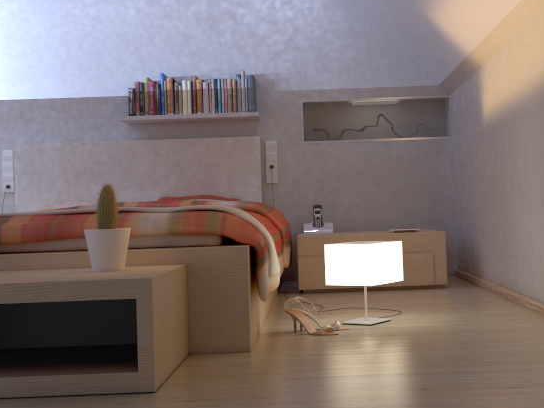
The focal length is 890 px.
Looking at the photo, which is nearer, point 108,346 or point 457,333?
point 108,346

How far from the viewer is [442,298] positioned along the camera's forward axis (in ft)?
14.9

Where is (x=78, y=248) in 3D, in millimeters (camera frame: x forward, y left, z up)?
(3211, 684, -156)

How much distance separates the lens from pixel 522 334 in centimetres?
315

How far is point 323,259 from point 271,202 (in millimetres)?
1069

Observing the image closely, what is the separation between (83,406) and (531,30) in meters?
2.46

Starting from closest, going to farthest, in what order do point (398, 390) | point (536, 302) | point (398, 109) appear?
point (398, 390) → point (536, 302) → point (398, 109)

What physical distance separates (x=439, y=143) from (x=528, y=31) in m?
2.30

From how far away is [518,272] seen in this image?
163 inches

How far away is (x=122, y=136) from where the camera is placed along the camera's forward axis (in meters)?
6.14

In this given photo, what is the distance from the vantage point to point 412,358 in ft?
9.06

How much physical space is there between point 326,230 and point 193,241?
266 cm

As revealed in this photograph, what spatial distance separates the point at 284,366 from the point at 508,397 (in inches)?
31.4

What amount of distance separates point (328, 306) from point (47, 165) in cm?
256

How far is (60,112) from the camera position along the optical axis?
6157 mm

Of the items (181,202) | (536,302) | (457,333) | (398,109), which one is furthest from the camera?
(398,109)

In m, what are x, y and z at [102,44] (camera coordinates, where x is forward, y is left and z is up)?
(6.15, 1.16, 1.10)

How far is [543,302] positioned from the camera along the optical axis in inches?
146

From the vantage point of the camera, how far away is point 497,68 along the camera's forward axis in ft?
14.5

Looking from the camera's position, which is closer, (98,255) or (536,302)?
(98,255)

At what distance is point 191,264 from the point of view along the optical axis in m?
3.06

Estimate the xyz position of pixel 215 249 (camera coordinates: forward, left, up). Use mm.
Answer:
(3054, 191, -154)

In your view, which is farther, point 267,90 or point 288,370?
point 267,90
